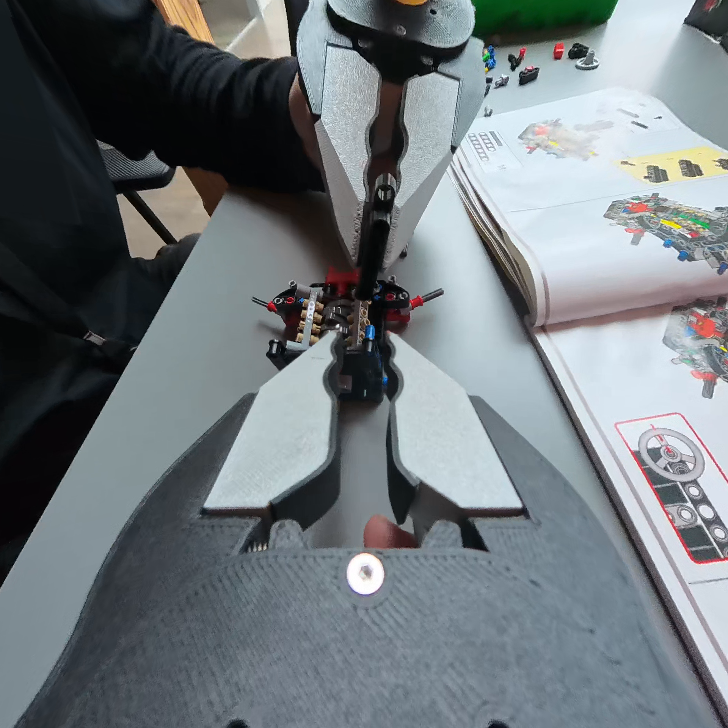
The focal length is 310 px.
* **sensor-to-surface at (61, 471) distance:** 24 cm
* **farther object (the surface at (104, 154) | the surface at (700, 684)):** The surface at (104, 154)
* **the surface at (209, 325) behind the surface at (350, 513) (depth):** 8 cm
* **Euclidean distance the surface at (209, 325) to the surface at (104, 154):** 38 cm
* **camera range to the surface at (315, 259):** 25 cm
